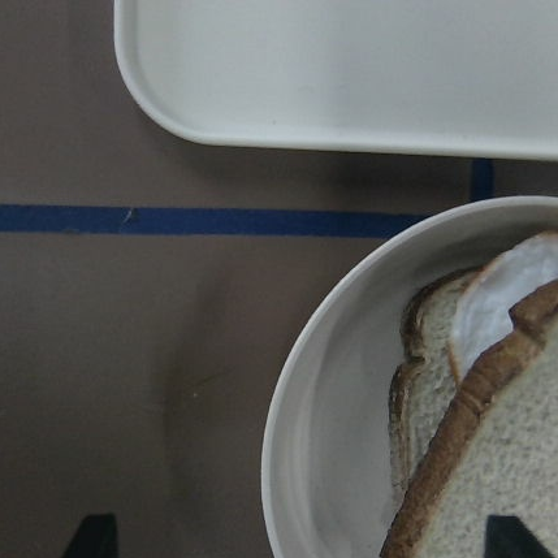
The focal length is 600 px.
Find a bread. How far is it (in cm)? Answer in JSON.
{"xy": [423, 384], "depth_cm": 22.8}
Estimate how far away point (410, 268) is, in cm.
23.3
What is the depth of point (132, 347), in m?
0.226
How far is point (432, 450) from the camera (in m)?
0.218
